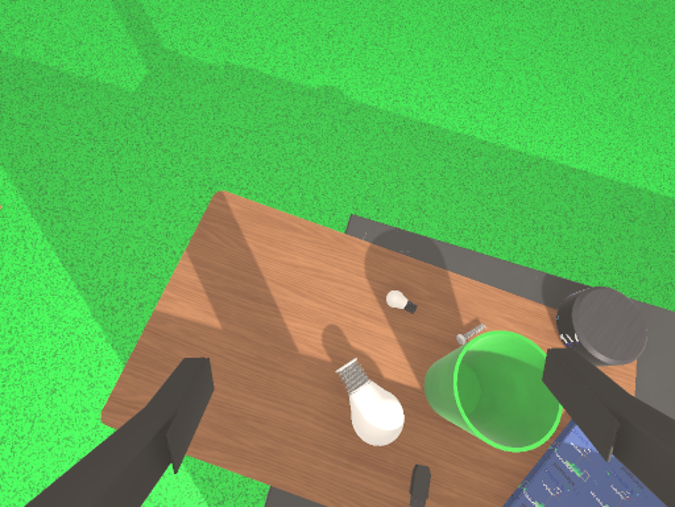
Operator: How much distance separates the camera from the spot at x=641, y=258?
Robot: about 1583 millimeters
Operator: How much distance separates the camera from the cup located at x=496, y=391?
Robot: about 380 millimeters
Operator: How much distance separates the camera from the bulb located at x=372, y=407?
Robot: about 348 millimeters
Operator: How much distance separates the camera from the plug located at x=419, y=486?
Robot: about 363 millimeters
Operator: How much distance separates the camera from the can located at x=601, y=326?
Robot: about 410 millimeters
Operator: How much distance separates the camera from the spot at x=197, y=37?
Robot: about 1708 millimeters
